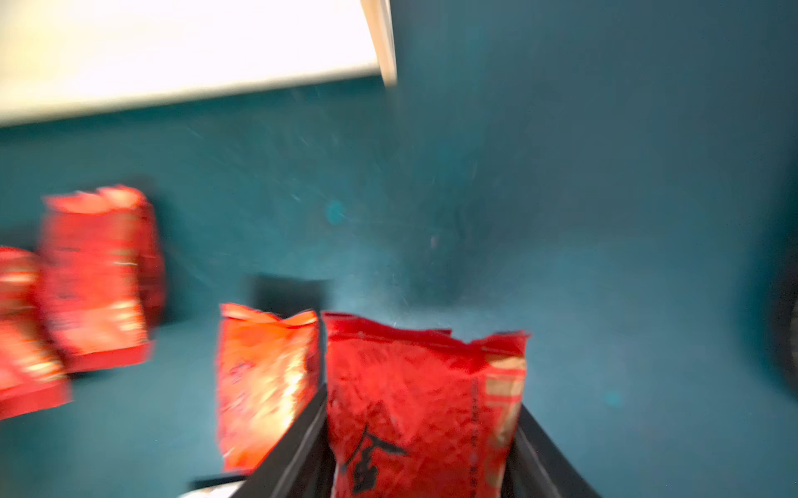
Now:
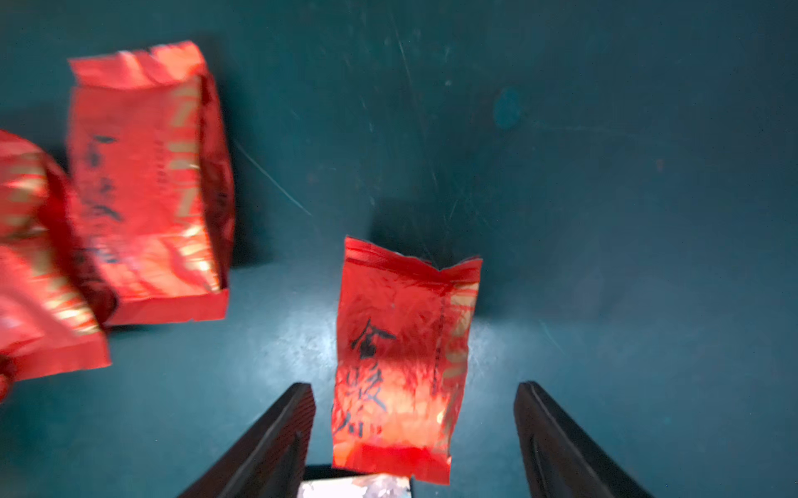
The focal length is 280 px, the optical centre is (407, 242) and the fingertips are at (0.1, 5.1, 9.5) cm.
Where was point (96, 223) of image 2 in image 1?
[62, 303]
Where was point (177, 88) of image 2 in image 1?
[117, 214]
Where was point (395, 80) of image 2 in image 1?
[264, 198]
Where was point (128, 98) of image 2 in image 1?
[85, 220]
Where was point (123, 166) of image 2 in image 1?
[81, 263]
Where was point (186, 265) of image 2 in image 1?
[120, 327]
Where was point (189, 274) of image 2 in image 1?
[122, 334]
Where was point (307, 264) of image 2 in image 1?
[211, 321]
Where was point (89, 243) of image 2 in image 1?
[56, 316]
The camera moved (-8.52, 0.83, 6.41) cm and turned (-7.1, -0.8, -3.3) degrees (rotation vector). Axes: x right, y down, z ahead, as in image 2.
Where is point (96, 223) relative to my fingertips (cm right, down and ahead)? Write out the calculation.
Match in image 1: (62, 303)
Lens distortion: small, but non-square pixels can throw off triangulation
Depth by eye ≈ 10.9 cm
Right of the camera = (x - centre x) * depth / focal length = (96 - 407) * 10.9 / 280 = -12.1 cm
Down from the camera = (y - centre y) * depth / focal length = (223 - 242) * 10.9 / 280 = -0.7 cm
Offset = (right, down, depth) - fingertips = (-12.1, -0.7, 10.9) - (0.1, 5.1, 9.5) = (-12.2, -5.8, 1.4) cm
Between the fingers? no
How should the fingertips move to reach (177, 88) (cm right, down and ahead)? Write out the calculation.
Match in image 1: (117, 214)
Lens distortion: small
With the camera's turn undone = (117, 214) rotated by (7.1, 0.8, 3.3) degrees = (121, 162)
Parallax in y = 162 - 88 = 74 px
Pixels from centre = 162 - 242 = -80 px
Depth = (focal length * move down - pixels from centre * move ahead) / parallax = (280 * 0.83 - (-80) * 6.41) / 74 = (232.4 - (-512.8)) / 74 = 745.2 / 74 = 10.1 cm
Right of the camera ≈ -8.4 cm
Down from the camera ≈ -5.2 cm
Offset = (right, down, depth) - fingertips = (-8.4, -5.2, 10.1) - (0.1, 5.1, 9.5) = (-8.5, -10.3, 0.6) cm
Between the fingers? no
